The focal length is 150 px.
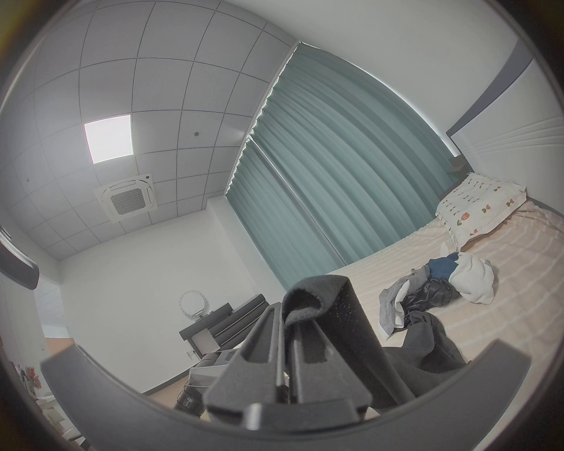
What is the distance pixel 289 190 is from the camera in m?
2.220

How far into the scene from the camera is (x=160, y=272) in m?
2.407

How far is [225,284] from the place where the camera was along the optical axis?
291.2 cm

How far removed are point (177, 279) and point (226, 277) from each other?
3.260 ft

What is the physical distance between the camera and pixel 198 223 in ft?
10.784

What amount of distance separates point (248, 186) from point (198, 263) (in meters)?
1.878

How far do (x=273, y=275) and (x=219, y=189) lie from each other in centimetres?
228.0

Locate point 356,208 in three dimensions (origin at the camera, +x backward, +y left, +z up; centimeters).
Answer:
(-163.9, -87.0, 20.6)

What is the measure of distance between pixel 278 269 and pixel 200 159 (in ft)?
8.240

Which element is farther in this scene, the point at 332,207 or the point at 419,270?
the point at 332,207

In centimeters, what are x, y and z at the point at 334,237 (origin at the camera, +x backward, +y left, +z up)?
(-196.3, -70.9, -14.8)

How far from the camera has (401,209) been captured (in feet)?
4.255

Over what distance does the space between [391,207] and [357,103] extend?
115.0 centimetres

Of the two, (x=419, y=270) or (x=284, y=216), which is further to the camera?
(x=284, y=216)

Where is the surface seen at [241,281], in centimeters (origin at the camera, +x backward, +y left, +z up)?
(-309.4, 84.8, -118.0)

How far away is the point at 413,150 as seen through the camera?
1.051m

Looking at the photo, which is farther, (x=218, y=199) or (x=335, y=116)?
(x=218, y=199)

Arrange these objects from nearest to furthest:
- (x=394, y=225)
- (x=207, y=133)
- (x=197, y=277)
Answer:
(x=394, y=225) < (x=207, y=133) < (x=197, y=277)

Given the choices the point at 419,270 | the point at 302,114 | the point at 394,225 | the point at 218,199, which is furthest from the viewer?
the point at 218,199

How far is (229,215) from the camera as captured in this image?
3.375 m

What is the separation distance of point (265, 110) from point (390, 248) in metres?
2.471

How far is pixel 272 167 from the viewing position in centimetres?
230.1

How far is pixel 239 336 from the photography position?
2262 mm
